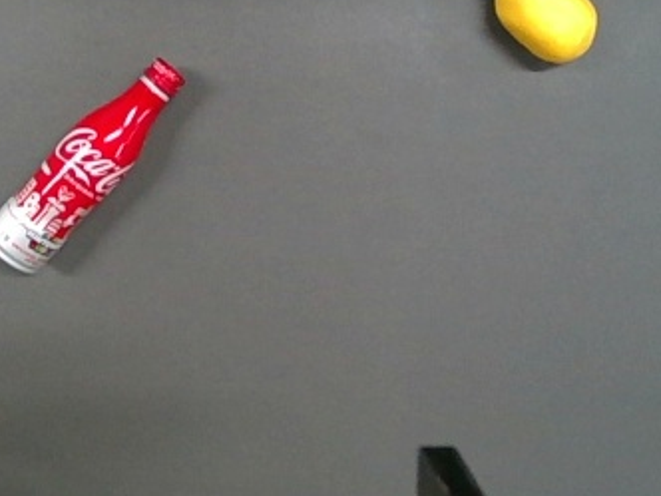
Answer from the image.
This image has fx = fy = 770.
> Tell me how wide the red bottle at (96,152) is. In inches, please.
2.1 inches
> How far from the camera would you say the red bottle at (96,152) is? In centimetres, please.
56.4 centimetres
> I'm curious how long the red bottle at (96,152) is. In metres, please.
0.193 metres
